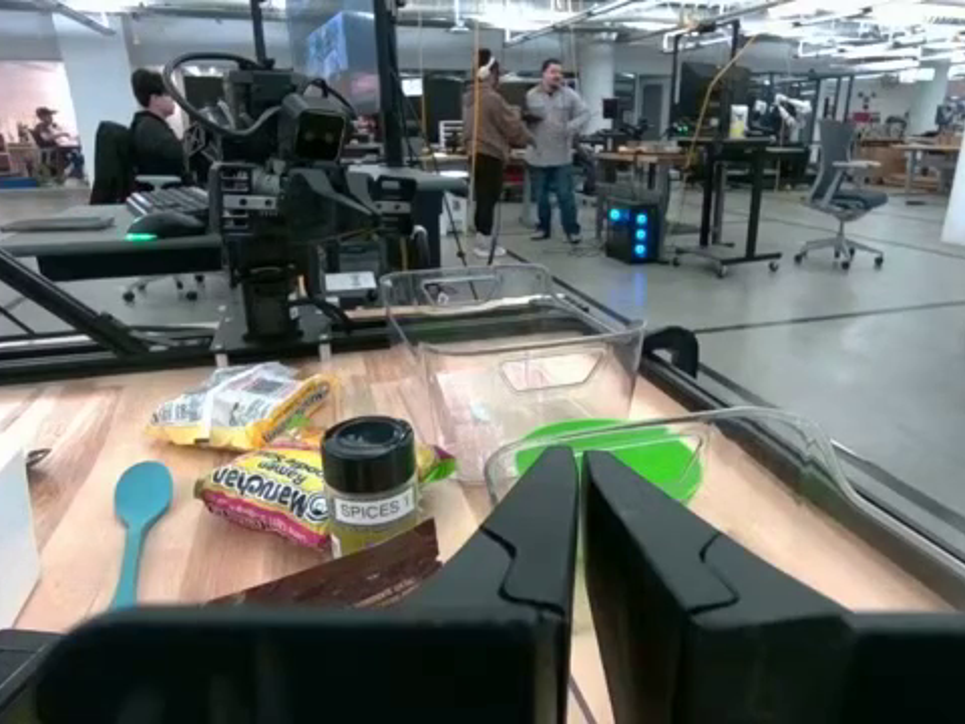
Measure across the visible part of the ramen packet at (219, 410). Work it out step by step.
Physical size: about 14.4 cm
Edges: (152, 417), (328, 399)
Size in the image = sqrt((328 - 152)^2 + (417 - 399)^2) = 177 px
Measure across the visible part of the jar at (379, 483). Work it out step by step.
Physical size: about 4.1 cm
Edges: (327, 488), (415, 480)
Size in the image = sqrt((415 - 327)^2 + (488 - 480)^2) = 88 px
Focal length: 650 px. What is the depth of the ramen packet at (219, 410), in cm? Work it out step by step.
Distance = focal length * physical size / size in the image = 650 * 14.4 / 177 = 52.9 cm
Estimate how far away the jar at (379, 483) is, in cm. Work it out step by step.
Distance = focal length * physical size / size in the image = 650 * 4.1 / 88 = 30.3 cm
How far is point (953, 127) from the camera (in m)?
4.829
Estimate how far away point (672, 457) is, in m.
0.406
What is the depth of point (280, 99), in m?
0.575
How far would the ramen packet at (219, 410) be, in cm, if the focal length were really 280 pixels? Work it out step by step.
Distance = focal length * physical size / size in the image = 280 * 14.4 / 177 = 22.8 cm
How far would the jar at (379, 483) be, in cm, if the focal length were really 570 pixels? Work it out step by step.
Distance = focal length * physical size / size in the image = 570 * 4.1 / 88 = 26.6 cm
